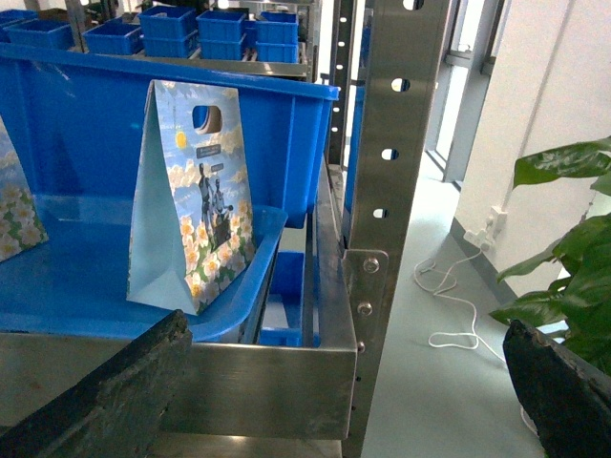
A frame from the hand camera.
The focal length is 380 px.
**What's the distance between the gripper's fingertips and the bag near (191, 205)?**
195 millimetres.

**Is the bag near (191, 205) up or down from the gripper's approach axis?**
Down.

